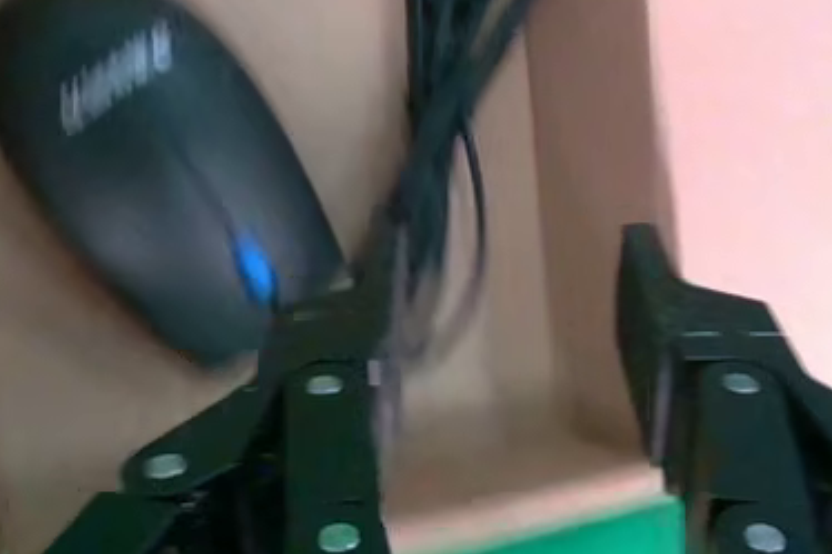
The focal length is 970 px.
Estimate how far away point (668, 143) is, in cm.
29.0
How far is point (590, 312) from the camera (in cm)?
30.6
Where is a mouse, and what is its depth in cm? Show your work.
Position in the image: (143, 141)
Endpoints: (53, 228), (254, 84)
Apparent span = √((254 - 53)² + (228 - 84)²) = 247 px
Real span ≈ 6.3 cm
Distance = focal length · real span / apparent span = 970 · 6.3 / 247 = 24.7 cm
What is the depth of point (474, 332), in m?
0.30
